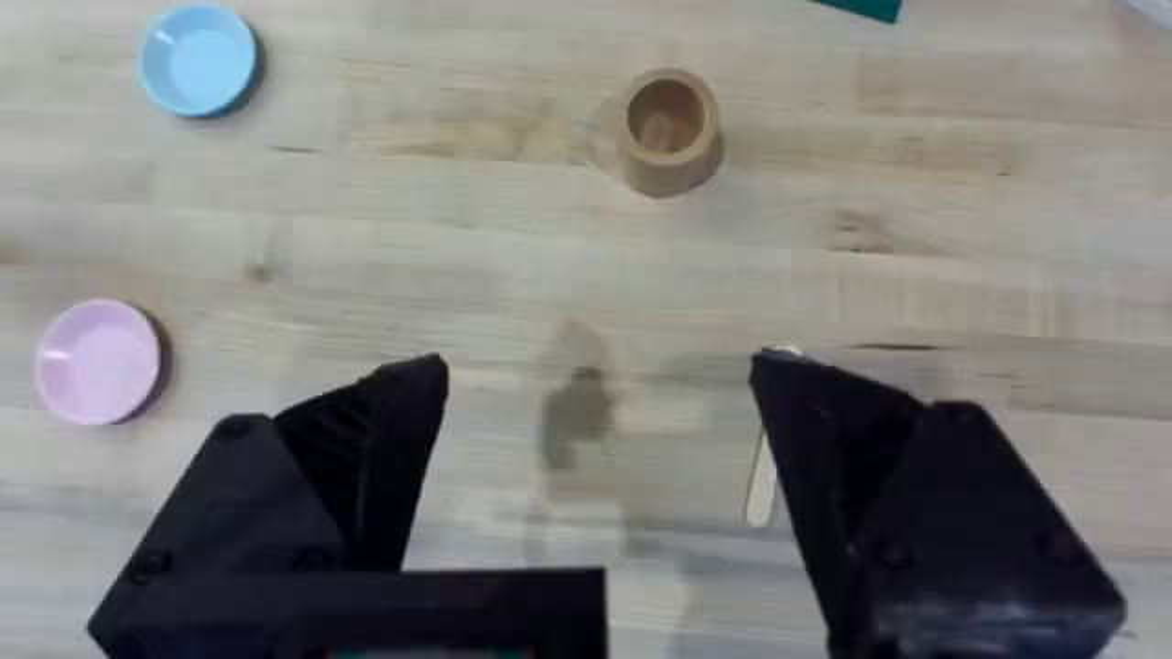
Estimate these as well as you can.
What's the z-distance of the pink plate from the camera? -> I'd say 42.5cm.
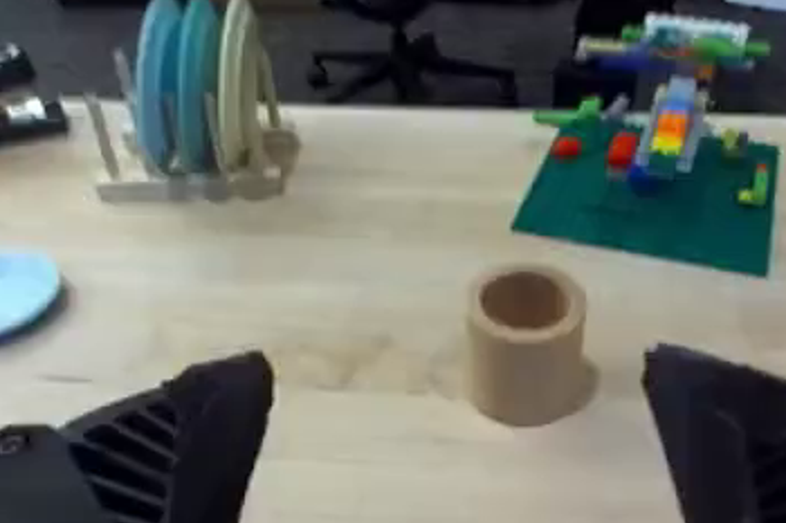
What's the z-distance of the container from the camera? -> I'd say 37.1cm.
